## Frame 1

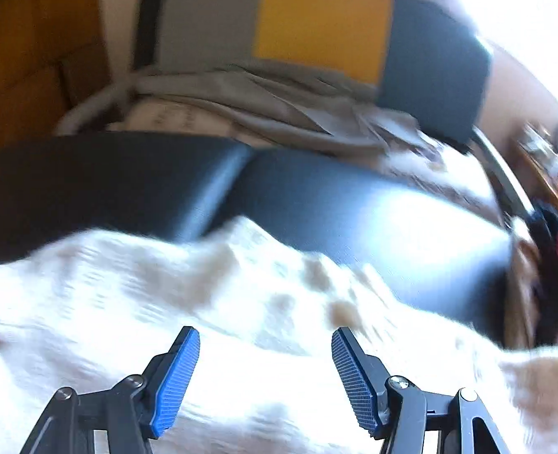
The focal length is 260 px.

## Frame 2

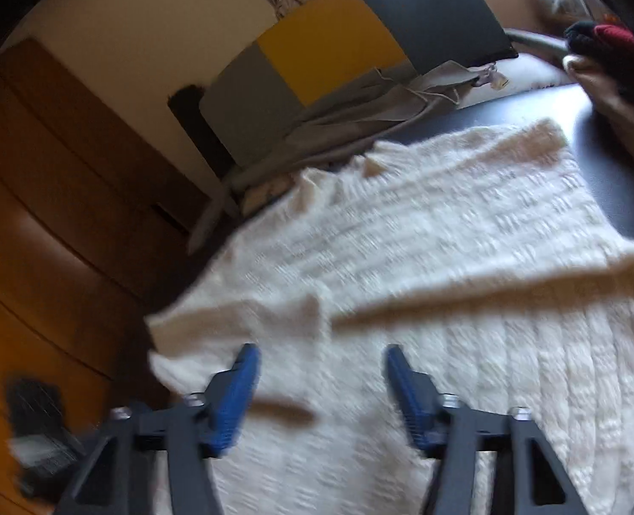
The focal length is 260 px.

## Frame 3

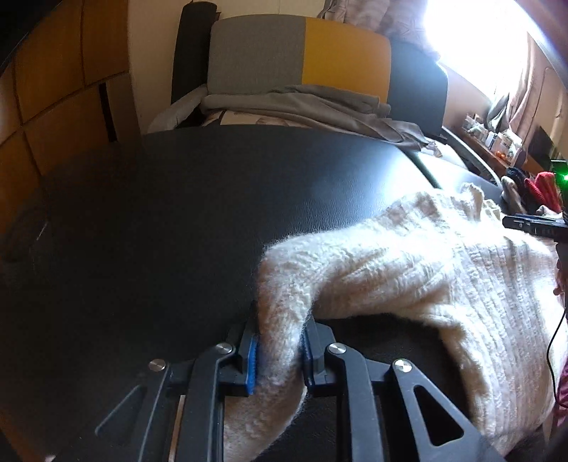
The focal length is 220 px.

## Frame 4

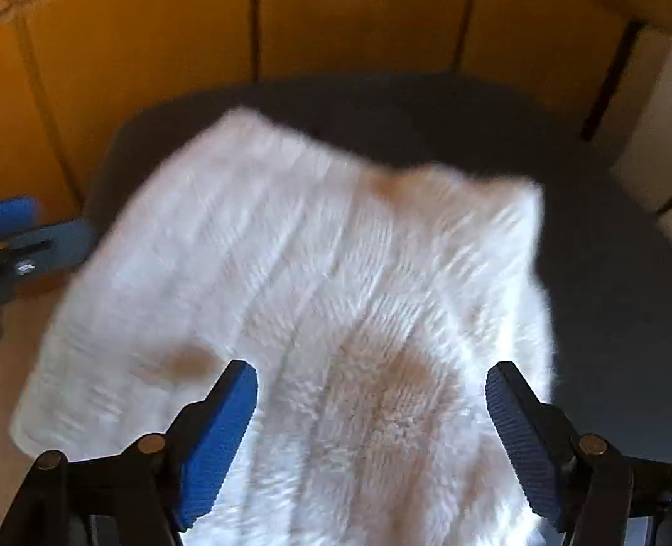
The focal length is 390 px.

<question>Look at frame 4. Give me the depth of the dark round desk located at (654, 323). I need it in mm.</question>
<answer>224 mm</answer>
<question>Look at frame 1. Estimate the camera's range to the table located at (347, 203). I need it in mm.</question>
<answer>274 mm</answer>
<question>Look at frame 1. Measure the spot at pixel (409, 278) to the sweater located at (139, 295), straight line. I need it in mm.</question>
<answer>237 mm</answer>
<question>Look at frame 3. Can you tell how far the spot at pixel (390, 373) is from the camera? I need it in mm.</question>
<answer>63 mm</answer>
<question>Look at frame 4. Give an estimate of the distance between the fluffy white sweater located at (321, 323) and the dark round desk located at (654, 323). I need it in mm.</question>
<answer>266 mm</answer>
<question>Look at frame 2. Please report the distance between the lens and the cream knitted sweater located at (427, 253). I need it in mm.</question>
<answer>160 mm</answer>
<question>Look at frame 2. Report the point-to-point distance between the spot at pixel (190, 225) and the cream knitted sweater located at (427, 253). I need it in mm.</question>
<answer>1335 mm</answer>
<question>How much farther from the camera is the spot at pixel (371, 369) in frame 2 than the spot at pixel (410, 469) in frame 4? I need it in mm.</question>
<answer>31 mm</answer>
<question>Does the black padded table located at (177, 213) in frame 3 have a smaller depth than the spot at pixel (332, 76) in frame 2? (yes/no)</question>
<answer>yes</answer>
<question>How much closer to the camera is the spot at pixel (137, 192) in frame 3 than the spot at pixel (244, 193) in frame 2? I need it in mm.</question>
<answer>631 mm</answer>
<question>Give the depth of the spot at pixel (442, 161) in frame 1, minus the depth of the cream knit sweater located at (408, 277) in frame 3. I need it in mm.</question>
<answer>416 mm</answer>
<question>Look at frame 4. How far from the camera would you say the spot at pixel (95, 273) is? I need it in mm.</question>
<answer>163 mm</answer>
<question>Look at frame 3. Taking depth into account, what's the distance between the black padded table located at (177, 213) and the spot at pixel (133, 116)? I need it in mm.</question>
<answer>1134 mm</answer>
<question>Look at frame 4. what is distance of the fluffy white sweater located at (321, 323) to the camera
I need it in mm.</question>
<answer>145 mm</answer>
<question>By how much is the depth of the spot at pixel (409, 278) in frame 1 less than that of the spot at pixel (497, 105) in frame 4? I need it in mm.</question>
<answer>219 mm</answer>
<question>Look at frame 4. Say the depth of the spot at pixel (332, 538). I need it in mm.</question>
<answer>105 mm</answer>
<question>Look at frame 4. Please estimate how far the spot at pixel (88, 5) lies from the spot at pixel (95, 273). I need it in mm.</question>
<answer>536 mm</answer>
